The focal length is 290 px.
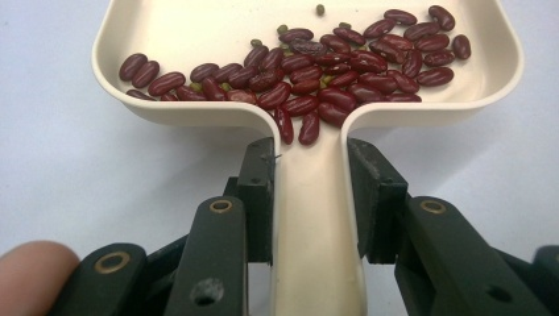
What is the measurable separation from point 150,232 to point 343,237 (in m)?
0.094

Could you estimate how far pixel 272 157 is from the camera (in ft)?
0.290

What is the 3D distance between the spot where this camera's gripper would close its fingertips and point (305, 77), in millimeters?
34

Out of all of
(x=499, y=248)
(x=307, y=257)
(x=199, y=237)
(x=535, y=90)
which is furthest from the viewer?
(x=535, y=90)

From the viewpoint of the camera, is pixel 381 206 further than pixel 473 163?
No

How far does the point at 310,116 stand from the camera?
107 mm

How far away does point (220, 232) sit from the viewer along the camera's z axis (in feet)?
0.199

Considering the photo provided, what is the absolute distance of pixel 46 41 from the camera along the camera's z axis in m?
0.183

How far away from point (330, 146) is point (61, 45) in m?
0.189

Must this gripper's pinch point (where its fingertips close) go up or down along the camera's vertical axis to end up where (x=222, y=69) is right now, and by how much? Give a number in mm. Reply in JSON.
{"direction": "up", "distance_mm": 39}

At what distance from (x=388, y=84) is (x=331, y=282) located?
0.075m

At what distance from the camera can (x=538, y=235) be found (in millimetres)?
133

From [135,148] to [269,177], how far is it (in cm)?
10.5

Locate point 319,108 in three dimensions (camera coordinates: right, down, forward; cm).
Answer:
(1.5, -1.9, 10.7)

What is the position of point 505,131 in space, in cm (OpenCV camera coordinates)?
(12.3, -1.5, 15.5)

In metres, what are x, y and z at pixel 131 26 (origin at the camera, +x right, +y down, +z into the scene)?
(-0.070, -0.062, 0.133)

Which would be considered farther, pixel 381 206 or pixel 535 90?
pixel 535 90

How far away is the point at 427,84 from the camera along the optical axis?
0.393 ft

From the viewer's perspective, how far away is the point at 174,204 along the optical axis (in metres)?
0.141

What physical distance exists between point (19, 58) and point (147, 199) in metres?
0.133

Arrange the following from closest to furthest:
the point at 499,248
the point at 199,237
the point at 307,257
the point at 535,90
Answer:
the point at 199,237 → the point at 307,257 → the point at 499,248 → the point at 535,90

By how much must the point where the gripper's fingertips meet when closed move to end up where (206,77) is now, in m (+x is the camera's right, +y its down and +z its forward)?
(-0.040, -0.035, 0.005)

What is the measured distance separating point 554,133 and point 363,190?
5.82 inches

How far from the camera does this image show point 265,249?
74 millimetres

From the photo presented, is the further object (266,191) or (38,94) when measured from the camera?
(38,94)

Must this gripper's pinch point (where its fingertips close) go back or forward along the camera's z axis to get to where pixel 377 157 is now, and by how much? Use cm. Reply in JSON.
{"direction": "back", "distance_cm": 2.9}

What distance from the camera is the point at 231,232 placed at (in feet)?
0.199
